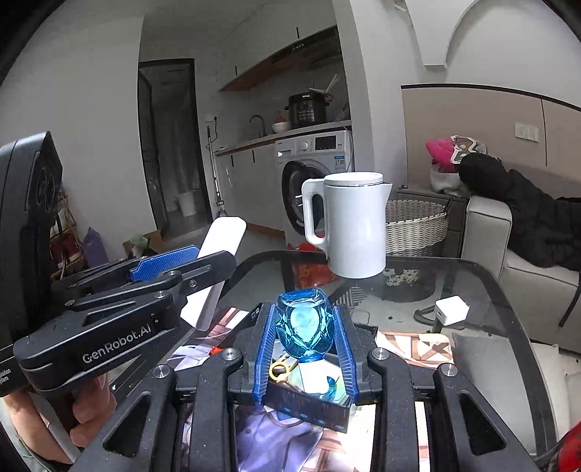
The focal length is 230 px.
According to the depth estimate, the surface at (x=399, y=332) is 32.1 cm from the camera.
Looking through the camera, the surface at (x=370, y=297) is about 42.9 cm away.
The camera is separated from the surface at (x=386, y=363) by 6.7 cm.
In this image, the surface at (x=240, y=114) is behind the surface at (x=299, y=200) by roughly 98.3 cm.
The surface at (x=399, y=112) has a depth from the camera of 127.4 cm.
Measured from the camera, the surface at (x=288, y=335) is 10.9 cm away.
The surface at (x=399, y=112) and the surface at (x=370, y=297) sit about 140.3 cm from each other.
